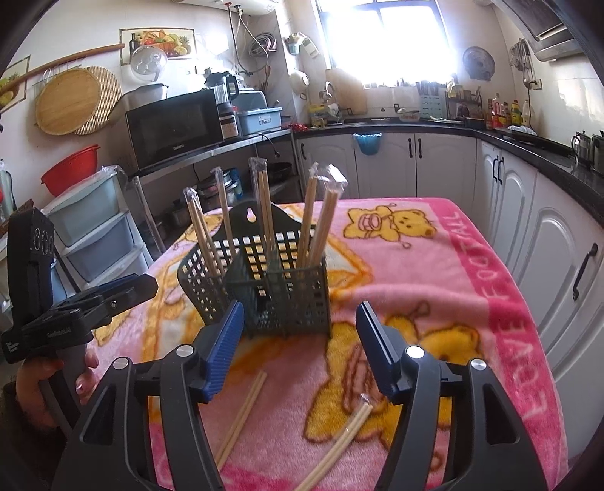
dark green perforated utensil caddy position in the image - (294, 302)
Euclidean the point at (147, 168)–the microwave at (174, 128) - 19.2 cm
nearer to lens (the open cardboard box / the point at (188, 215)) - open cardboard box not visible
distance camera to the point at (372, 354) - 8.7 cm
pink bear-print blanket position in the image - (434, 294)
